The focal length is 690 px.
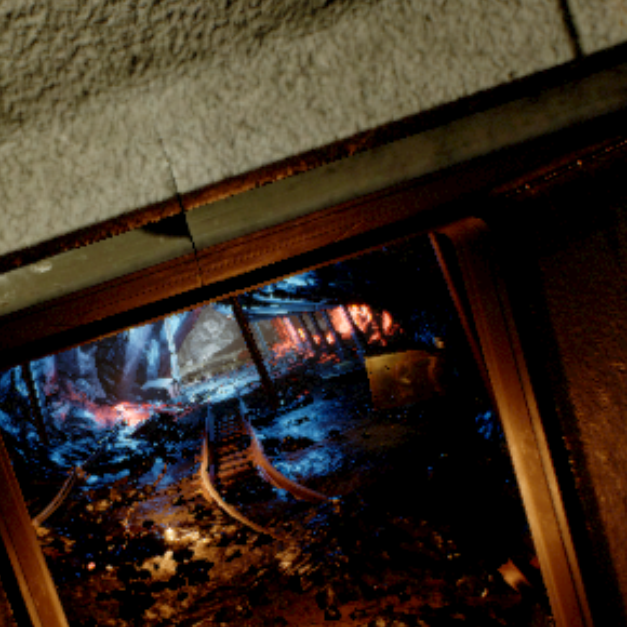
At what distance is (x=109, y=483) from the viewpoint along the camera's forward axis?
452 inches

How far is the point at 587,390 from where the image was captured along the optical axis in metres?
2.21

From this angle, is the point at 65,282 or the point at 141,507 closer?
the point at 65,282

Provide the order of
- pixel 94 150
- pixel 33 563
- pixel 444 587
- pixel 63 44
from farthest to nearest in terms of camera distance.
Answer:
pixel 444 587, pixel 33 563, pixel 94 150, pixel 63 44

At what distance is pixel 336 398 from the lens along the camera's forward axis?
47.6 ft

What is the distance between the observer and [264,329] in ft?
146

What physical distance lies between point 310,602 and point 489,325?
324cm

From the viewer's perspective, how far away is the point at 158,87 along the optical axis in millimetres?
752

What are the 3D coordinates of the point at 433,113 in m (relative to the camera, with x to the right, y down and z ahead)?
(0.12, -0.21, 0.82)

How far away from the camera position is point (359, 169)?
893 mm

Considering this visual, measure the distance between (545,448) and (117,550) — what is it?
654 cm

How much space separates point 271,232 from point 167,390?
82.2 feet

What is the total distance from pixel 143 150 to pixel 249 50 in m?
0.15

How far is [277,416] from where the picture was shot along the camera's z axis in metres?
14.5

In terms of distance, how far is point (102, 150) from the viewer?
742 millimetres

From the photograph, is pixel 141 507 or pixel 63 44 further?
pixel 141 507

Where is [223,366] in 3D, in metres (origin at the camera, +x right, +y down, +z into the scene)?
(-5.10, 2.99, 37.95)

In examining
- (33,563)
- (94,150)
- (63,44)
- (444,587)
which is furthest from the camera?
(444,587)

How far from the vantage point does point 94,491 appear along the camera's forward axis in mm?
10986

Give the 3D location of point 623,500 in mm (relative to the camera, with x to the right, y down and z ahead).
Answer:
(883, 563, 2166)

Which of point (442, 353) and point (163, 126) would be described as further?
point (442, 353)

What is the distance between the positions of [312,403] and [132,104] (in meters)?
14.5

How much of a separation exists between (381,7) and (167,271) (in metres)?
0.41
